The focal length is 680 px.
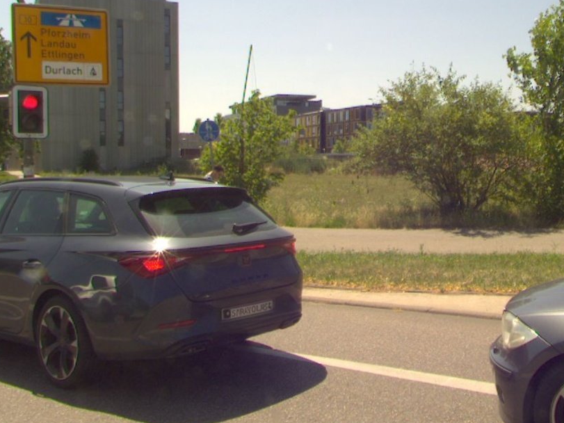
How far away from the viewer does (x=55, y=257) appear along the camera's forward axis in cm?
517

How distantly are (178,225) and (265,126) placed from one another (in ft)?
55.8

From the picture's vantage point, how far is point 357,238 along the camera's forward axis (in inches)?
587

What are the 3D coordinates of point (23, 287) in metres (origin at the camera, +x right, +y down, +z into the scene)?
(-1.87, 0.53, 5.35)

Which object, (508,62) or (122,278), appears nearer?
(122,278)

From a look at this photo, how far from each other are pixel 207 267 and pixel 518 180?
14447 millimetres

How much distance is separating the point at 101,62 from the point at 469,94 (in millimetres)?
8619

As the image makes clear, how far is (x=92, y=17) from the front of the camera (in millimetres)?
14247

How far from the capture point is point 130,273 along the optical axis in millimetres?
4666

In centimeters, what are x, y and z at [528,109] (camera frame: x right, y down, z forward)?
(683, -270, 1817)

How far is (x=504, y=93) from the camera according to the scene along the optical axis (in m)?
16.6

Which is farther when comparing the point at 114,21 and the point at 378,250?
the point at 114,21

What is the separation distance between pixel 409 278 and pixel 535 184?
9.26m

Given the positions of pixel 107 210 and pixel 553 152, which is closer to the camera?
pixel 107 210

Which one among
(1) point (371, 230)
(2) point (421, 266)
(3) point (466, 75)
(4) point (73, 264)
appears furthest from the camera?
(3) point (466, 75)

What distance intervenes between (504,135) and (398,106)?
305 centimetres

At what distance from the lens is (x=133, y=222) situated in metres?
4.87

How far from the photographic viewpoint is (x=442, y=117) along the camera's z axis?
50.3 feet

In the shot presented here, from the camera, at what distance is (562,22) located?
1640 centimetres

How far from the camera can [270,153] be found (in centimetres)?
2161

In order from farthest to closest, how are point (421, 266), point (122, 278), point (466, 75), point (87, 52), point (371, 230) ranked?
point (466, 75)
point (371, 230)
point (87, 52)
point (421, 266)
point (122, 278)

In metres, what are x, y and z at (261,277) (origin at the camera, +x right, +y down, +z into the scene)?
(-0.13, 0.45, 5.01)

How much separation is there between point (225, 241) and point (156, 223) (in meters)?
0.49
